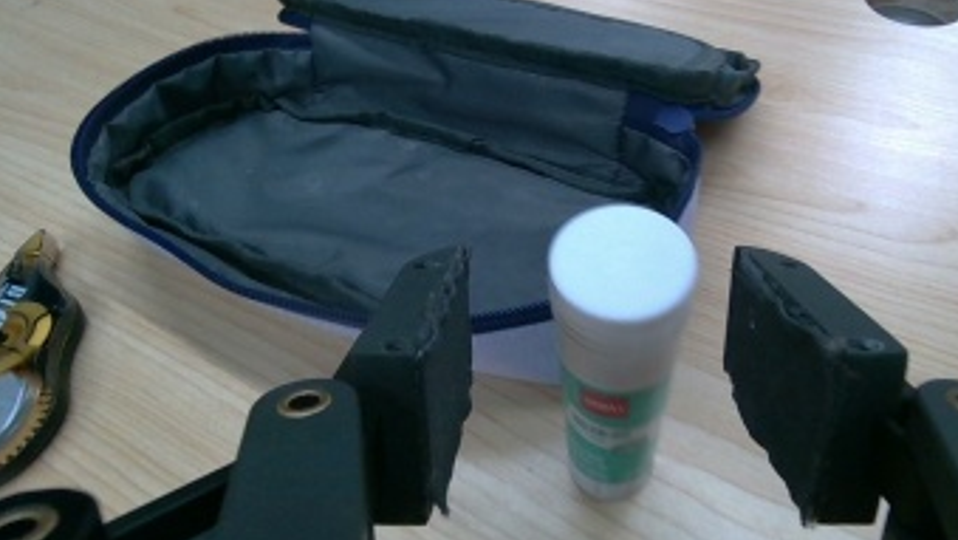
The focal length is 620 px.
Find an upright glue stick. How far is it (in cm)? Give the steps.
Position in the image: (620, 343)
Endpoints: (560, 351), (676, 351)
Span in pixels = 676 - 560 = 116 px
Actual span ≈ 2.1 cm
Depth = focal length · actual span / span in pixels = 620 · 2.1 / 116 = 11.2 cm
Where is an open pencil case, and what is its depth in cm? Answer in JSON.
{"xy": [377, 185], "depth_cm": 24.6}
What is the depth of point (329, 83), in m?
0.276
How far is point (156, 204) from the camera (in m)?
0.226
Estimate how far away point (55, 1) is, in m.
0.375
